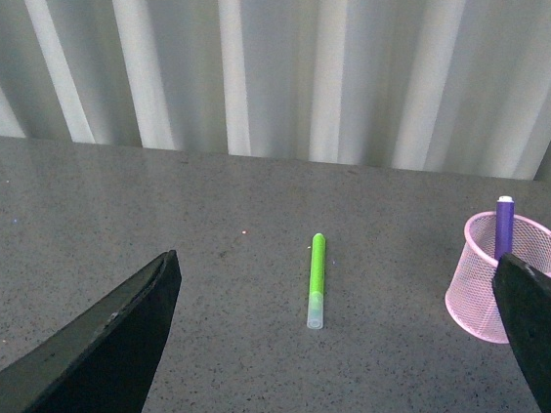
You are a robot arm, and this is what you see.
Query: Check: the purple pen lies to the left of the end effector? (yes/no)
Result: no
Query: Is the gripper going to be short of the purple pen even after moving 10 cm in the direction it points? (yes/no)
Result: yes
